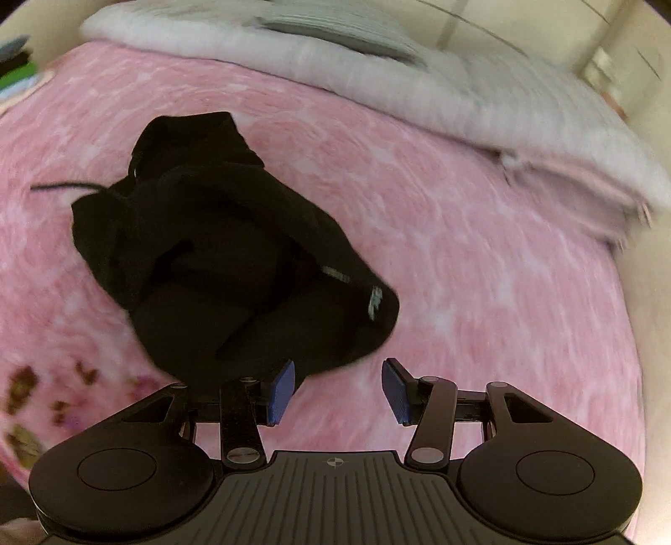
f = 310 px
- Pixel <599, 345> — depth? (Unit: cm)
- roughly 40.8 centimetres
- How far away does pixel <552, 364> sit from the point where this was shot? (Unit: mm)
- roughly 357 millimetres
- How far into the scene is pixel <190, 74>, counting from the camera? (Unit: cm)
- roughly 54.8 centimetres
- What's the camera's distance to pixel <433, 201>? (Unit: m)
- roughly 0.476 metres
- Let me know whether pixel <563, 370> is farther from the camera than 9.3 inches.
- yes
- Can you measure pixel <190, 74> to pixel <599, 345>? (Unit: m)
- roughly 1.027 metres
